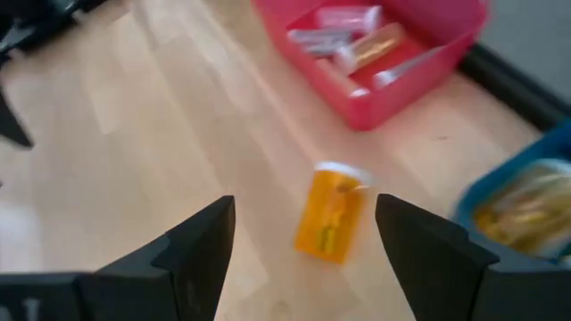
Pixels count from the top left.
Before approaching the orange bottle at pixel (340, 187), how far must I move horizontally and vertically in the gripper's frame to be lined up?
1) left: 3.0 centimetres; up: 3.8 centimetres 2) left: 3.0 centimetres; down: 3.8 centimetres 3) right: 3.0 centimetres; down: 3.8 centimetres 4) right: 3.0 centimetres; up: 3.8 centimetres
3)
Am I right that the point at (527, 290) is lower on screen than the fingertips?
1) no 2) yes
2)
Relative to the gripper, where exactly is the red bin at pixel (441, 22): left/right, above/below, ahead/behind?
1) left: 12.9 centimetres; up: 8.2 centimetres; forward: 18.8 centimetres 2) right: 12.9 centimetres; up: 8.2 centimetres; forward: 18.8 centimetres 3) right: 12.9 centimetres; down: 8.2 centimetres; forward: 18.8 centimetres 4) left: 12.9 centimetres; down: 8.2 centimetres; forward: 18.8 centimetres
2)
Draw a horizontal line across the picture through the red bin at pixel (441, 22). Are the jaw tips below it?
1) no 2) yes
2)
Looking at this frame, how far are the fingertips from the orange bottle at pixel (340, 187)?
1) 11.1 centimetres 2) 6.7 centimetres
1)
